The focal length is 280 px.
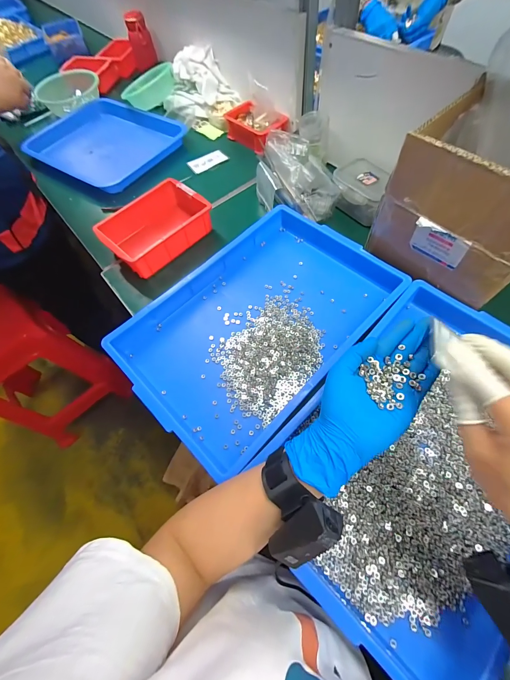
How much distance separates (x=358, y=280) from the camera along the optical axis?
0.512 meters

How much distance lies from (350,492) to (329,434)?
0.496ft

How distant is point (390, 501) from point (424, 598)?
3.75 inches

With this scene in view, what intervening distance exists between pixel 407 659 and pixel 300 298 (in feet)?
1.517

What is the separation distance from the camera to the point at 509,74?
0.336 m

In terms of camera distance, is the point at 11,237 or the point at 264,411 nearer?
the point at 264,411

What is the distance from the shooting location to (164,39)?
0.894 m

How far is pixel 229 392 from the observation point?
0.436 meters

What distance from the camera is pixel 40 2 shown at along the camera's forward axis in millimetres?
1575

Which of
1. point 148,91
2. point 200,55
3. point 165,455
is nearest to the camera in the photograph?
point 200,55

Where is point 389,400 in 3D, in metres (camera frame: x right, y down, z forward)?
(0.128, 0.058, 0.270)

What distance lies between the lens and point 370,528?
1.117ft

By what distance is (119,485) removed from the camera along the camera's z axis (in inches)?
45.42

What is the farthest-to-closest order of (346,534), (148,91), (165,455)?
(165,455), (148,91), (346,534)

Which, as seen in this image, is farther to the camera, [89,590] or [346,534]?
[346,534]

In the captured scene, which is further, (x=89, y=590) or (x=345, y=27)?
(x=345, y=27)

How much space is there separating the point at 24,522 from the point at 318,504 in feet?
4.688

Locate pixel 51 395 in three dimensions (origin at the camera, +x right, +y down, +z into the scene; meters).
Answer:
(-0.996, 0.270, 1.394)

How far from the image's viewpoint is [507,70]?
1.118 feet

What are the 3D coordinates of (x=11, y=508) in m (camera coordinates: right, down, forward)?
(-0.981, 0.680, 1.148)

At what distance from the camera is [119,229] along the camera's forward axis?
1.891 feet

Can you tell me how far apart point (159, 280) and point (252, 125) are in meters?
0.460

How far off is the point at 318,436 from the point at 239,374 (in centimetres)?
20.1
